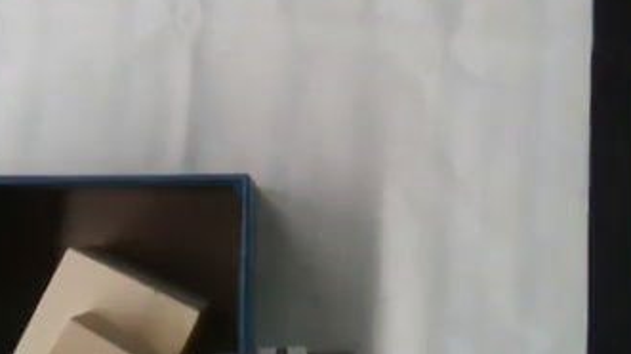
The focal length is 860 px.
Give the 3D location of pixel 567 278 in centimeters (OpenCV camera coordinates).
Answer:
(11.7, 4.7, 40.7)

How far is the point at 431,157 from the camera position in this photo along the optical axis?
40.9 centimetres

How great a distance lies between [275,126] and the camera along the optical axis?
1.340 ft

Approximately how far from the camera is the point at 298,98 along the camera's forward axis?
409 mm

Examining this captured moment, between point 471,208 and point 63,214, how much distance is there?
191 millimetres

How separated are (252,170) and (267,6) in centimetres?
8.0

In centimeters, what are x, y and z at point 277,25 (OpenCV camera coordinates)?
(-1.8, -7.3, 41.1)

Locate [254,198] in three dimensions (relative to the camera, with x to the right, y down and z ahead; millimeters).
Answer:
(-28, 10, 392)

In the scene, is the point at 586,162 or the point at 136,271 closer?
the point at 136,271

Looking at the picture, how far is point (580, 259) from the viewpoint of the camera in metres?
0.408

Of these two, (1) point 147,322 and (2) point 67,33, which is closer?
(1) point 147,322

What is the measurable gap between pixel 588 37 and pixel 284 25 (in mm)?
146

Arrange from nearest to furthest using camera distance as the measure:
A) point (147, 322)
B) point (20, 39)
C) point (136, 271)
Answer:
point (147, 322) → point (136, 271) → point (20, 39)

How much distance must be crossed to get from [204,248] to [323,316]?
0.063 metres

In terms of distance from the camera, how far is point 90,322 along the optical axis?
32.8 cm

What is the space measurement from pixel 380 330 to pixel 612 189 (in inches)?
5.04

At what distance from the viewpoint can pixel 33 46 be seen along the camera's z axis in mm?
407

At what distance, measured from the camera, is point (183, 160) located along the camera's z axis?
0.406 meters

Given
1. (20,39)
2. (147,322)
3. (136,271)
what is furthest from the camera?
(20,39)

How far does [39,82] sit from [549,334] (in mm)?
267

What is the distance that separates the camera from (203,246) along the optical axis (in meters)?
0.401

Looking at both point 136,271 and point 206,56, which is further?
point 206,56

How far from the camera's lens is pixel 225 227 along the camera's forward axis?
402 millimetres
